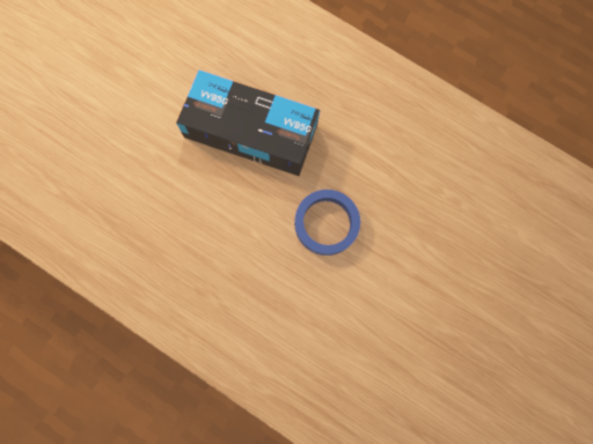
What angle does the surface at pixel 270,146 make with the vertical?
89 deg
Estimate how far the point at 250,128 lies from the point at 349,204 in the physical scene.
0.193 m
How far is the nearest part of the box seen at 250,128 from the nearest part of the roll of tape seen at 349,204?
0.039 m
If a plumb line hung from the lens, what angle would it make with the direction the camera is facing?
12 deg
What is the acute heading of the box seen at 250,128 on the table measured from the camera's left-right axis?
19 deg
